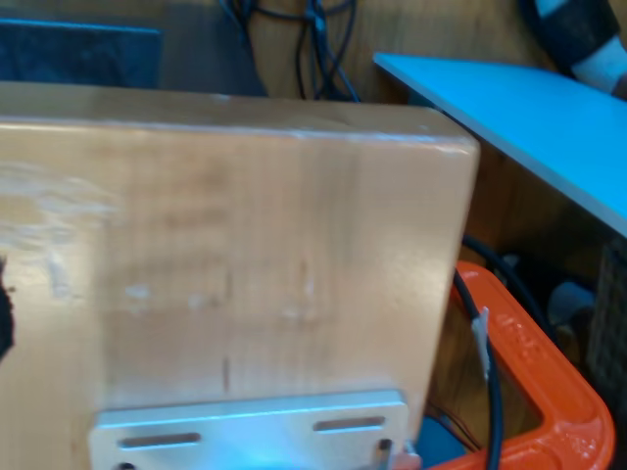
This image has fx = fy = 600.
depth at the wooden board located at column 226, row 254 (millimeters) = 217
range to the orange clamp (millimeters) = 301
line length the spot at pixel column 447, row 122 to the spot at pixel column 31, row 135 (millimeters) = 145
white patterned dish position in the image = not visible
